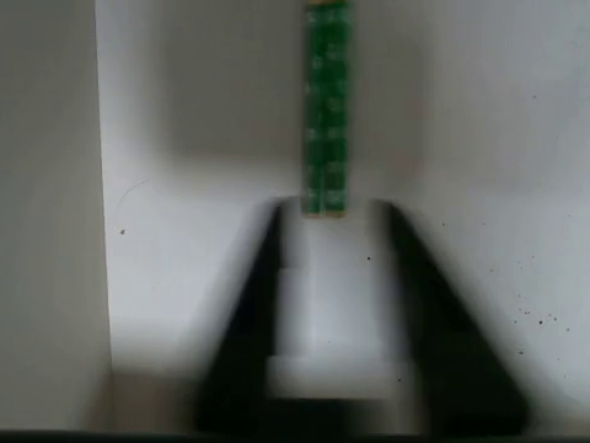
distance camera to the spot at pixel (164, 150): 6.1 in.
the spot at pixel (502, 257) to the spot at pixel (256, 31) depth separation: 1.0 in.
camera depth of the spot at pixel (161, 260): 6.7 in.
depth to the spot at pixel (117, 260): 6.6 in.
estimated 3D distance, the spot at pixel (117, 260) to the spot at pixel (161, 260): 0.7 in.
